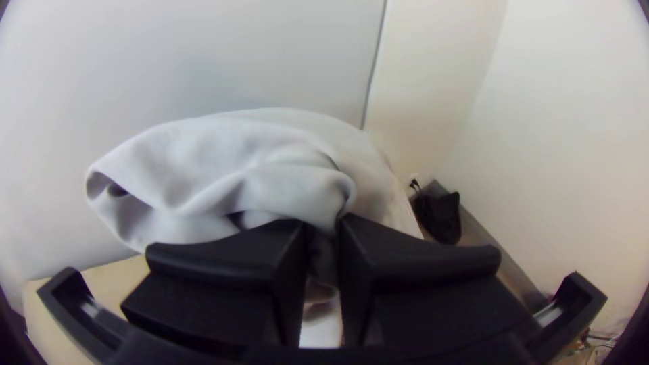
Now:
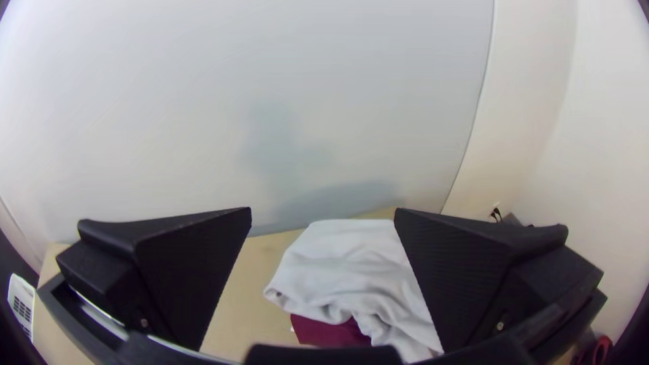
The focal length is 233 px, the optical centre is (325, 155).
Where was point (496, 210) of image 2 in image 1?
[415, 181]
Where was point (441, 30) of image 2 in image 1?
[316, 32]
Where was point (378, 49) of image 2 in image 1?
[241, 66]
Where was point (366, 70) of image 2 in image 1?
[231, 89]
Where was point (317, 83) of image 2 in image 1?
[186, 110]
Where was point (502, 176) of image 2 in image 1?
[414, 152]
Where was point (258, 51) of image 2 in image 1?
[130, 94]
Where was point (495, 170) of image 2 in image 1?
[403, 149]
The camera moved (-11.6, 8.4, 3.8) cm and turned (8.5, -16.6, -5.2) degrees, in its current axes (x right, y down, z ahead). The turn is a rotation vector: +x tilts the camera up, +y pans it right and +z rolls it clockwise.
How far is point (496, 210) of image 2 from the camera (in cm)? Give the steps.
In image 1: (415, 181)
Lens distortion: too large to triangulate
Estimated depth ≈ 104.6 cm
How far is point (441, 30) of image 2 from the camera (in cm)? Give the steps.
In image 1: (316, 32)
Lens distortion: too large to triangulate
Estimated depth ≈ 38.7 cm
